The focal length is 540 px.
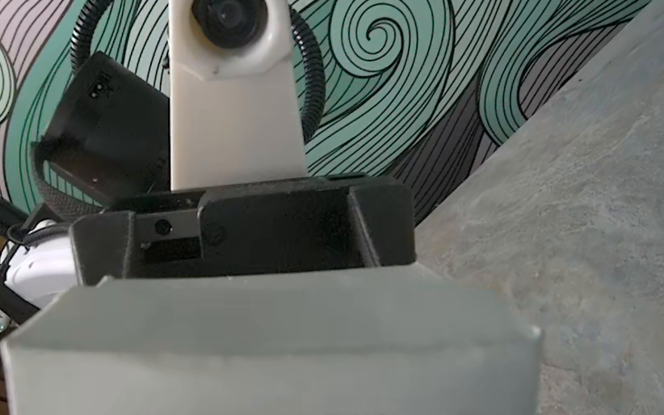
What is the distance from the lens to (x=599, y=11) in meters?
0.708

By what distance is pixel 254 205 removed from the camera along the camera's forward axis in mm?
176

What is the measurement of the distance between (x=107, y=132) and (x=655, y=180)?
462 mm

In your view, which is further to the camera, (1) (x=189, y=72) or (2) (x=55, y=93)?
(2) (x=55, y=93)

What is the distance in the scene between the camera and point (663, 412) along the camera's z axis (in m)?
0.392

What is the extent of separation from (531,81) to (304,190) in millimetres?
624

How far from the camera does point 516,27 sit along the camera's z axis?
0.699 meters

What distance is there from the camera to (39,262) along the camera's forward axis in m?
0.390

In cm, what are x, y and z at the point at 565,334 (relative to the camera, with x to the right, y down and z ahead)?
(18.9, 9.9, 47.9)

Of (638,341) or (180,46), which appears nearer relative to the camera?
(180,46)

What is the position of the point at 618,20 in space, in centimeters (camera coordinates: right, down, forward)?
(33.9, -20.9, 71.8)

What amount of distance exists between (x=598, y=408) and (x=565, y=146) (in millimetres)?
279

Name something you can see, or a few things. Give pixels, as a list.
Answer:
- ribboned lid (265, 401)

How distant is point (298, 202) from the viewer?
0.586ft

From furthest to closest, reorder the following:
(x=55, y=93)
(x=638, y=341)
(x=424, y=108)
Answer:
(x=424, y=108)
(x=55, y=93)
(x=638, y=341)

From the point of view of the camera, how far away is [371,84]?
2.300 ft

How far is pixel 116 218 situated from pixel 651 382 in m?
0.395

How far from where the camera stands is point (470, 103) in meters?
0.733
